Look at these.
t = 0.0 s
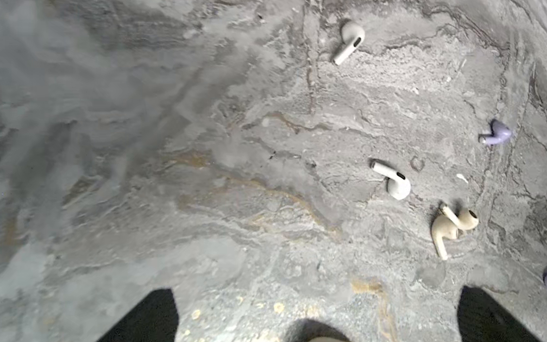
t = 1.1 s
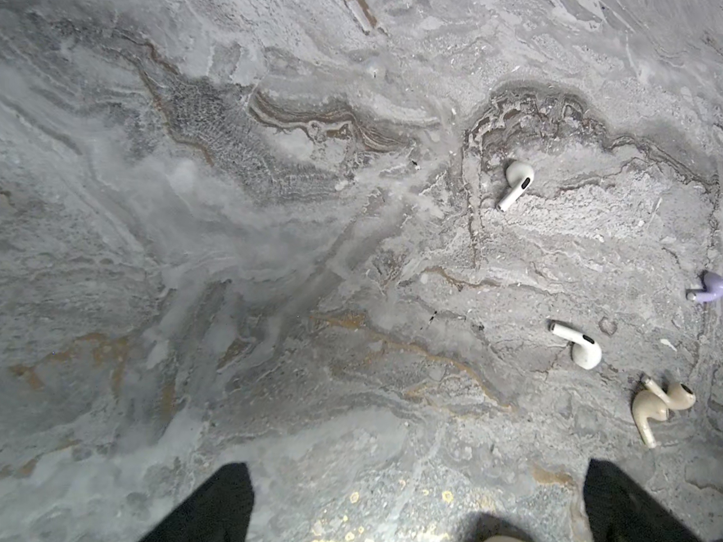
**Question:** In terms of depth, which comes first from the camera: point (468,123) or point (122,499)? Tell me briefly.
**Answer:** Point (122,499) is the nearer one.

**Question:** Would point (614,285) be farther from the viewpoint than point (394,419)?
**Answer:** Yes

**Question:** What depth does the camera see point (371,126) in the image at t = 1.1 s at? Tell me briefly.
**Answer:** Estimated at 21.2 cm.

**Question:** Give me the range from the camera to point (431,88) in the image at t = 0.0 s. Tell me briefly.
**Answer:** Its depth is about 24.6 cm.

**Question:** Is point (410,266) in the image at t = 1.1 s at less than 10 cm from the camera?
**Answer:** No

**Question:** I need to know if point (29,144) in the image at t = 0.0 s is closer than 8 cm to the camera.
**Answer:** No

